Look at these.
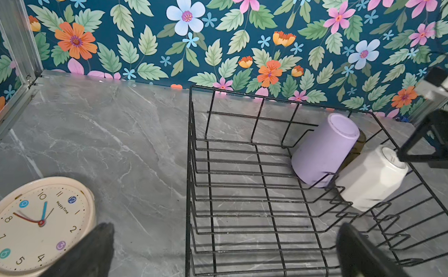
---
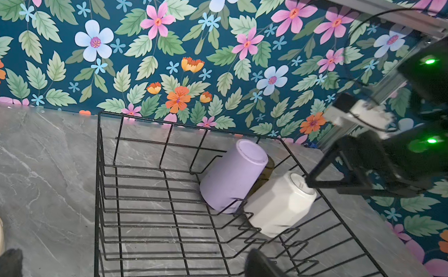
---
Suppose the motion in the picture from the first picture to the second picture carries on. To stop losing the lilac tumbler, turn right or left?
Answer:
left
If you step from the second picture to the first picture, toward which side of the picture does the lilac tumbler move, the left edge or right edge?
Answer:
right edge
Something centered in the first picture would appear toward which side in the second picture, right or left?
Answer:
left
